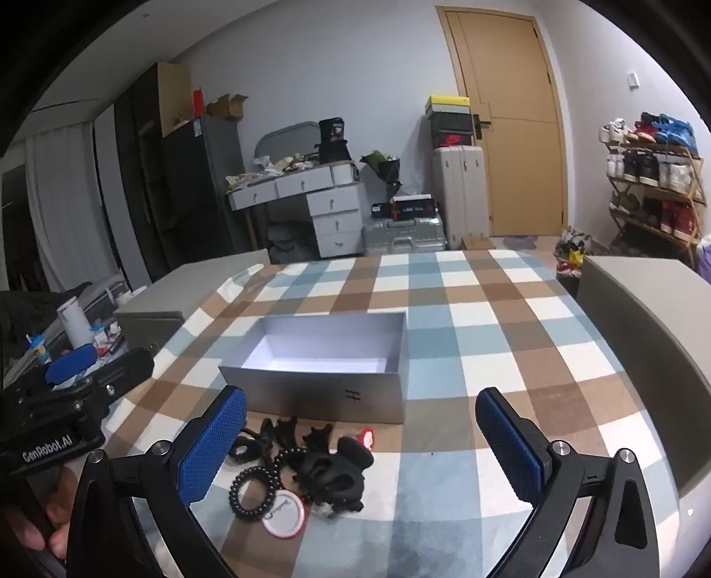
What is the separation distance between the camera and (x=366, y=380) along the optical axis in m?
0.213

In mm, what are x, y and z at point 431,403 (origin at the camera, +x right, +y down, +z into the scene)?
(67, 92, 250)

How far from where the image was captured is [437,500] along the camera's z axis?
16.2cm

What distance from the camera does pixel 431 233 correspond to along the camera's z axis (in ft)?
4.780

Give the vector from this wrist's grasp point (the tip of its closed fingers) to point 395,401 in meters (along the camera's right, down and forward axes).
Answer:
(0.026, 0.041, 0.091)

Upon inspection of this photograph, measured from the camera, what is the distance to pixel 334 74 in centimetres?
156.9

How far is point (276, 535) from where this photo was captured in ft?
0.478

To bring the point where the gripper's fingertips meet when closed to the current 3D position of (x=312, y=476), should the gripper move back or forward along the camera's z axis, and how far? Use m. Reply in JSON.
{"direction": "forward", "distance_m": 0.032}

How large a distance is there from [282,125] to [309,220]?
88.3 cm

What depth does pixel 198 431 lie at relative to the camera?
0.227 feet

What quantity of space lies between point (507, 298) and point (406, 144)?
1.895 meters

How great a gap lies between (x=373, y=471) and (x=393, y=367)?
128mm

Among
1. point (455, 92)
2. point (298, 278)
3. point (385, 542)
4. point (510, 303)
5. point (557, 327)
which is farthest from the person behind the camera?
point (455, 92)

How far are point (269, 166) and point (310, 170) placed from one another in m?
0.385

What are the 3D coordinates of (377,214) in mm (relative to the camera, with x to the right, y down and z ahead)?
(86, -569, 1592)

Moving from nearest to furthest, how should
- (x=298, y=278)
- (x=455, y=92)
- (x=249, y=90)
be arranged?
(x=298, y=278), (x=455, y=92), (x=249, y=90)

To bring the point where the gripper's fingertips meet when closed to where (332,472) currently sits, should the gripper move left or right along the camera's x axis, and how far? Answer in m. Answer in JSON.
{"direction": "left", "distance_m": 0.021}

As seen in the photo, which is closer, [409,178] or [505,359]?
[505,359]

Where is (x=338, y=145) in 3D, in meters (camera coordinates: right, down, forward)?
(-0.157, -1.067, 1.560)

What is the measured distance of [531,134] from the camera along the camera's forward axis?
5.145 ft

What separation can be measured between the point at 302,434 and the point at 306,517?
0.088 metres

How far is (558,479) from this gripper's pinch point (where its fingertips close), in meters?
0.096

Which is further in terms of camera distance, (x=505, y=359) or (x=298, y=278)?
(x=298, y=278)

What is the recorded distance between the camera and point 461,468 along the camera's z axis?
0.599 feet

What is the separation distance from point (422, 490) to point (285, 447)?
12.6 centimetres

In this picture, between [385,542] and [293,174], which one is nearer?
[385,542]

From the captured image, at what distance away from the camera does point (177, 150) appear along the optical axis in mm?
1532
